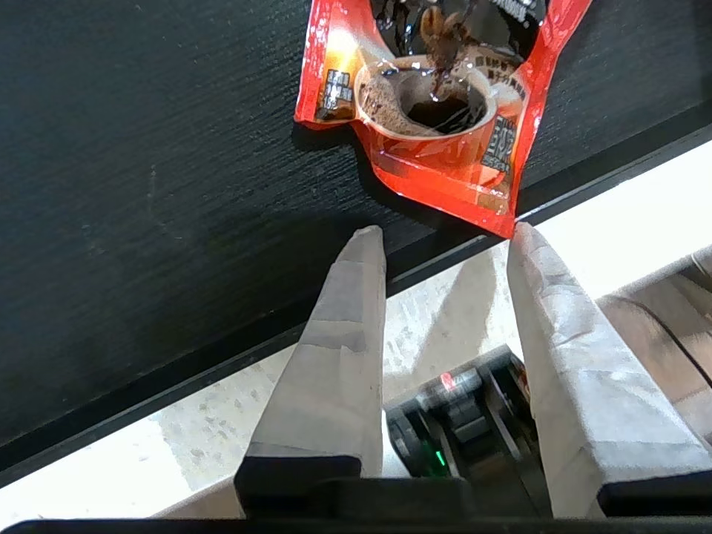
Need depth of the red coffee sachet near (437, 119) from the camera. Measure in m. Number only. 0.125
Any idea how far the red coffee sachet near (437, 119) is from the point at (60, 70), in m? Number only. 0.089
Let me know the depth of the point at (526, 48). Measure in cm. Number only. 11.8
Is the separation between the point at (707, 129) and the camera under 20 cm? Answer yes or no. Yes.
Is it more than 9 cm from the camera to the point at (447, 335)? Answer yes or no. Yes.
